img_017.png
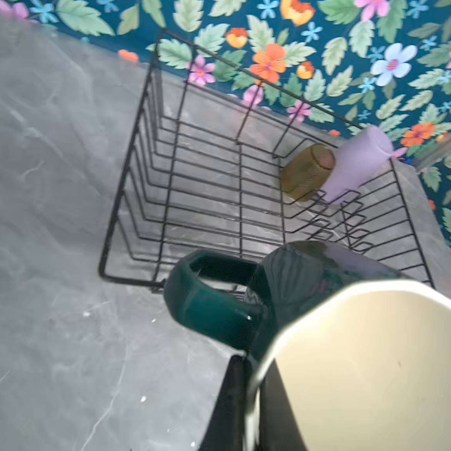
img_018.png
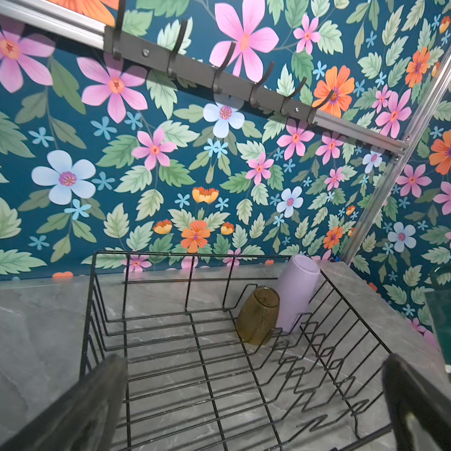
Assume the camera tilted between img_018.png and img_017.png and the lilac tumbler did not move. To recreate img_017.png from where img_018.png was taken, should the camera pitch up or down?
down
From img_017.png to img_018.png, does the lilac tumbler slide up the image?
no
